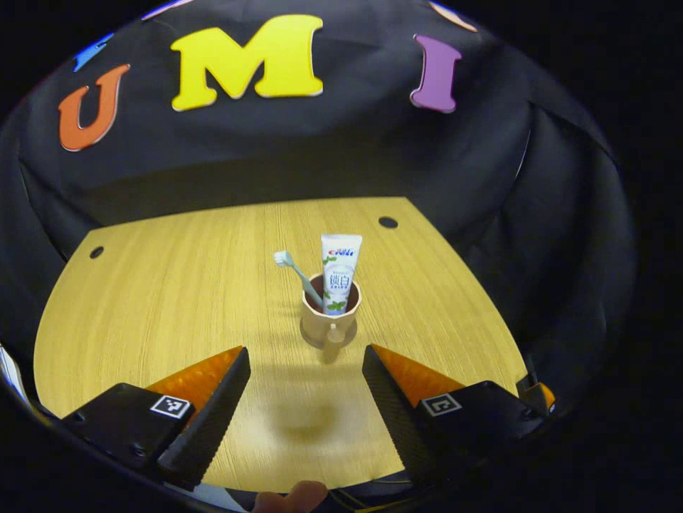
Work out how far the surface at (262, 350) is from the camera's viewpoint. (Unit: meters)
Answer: 0.282
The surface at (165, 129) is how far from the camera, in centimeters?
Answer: 23.6
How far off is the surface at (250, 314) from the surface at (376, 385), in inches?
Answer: 10.8
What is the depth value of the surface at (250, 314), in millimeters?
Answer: 329
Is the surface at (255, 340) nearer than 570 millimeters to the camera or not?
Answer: yes
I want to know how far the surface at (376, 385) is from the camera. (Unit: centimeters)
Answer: 11.2
